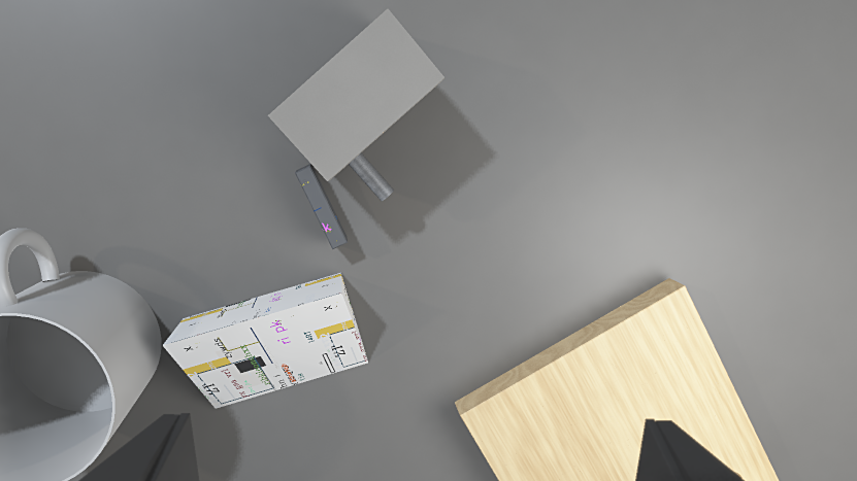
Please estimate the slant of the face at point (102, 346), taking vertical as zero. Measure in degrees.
0°
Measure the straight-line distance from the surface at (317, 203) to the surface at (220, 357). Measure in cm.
12 cm
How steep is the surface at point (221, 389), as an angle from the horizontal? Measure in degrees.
40°
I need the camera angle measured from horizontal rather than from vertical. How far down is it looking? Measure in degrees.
78°
